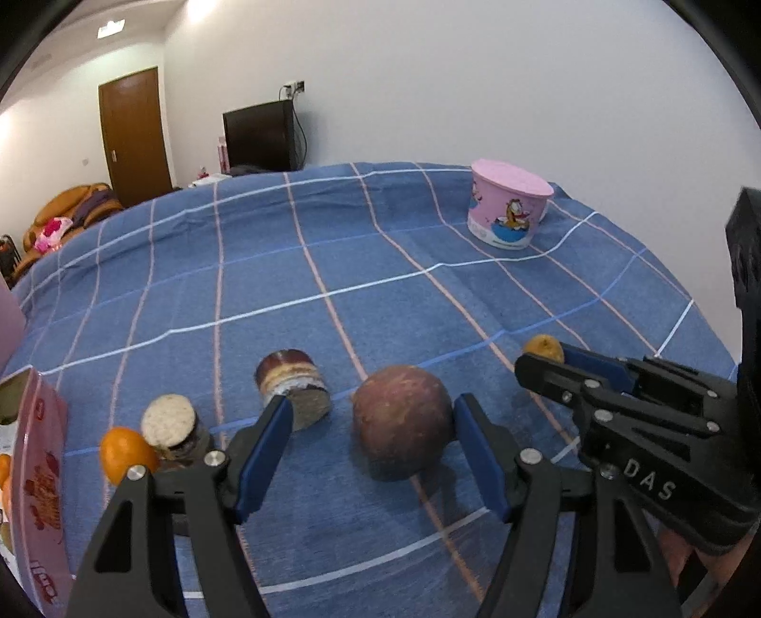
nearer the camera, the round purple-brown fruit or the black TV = round purple-brown fruit
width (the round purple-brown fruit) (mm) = 41
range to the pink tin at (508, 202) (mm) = 267
